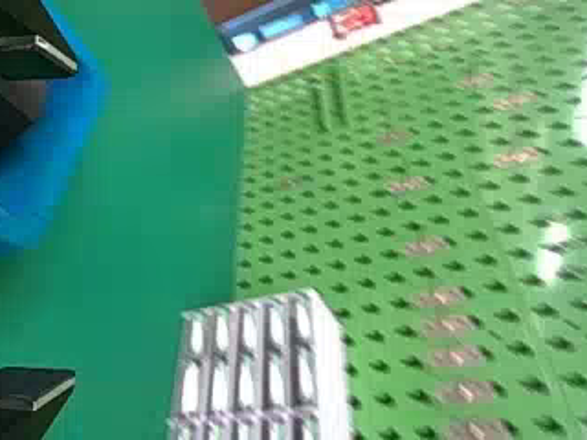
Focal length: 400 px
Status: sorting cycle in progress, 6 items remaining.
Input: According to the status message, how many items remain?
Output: The status message states that 6 items remain.
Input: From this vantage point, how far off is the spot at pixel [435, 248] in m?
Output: 0.716 m
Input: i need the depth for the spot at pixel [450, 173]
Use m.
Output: 0.799 m
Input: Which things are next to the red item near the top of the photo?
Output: Light blue items
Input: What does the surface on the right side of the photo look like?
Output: It is a shiny green surface covered with rows of small dark marks or holes.
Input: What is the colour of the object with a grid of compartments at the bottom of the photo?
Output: White or light grey
